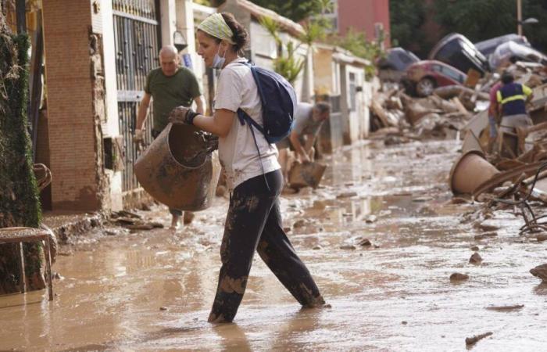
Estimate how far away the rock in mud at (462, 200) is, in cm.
1296.1
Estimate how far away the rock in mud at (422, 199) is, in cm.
1400.0
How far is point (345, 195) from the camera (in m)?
14.953
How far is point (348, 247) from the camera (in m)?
9.258
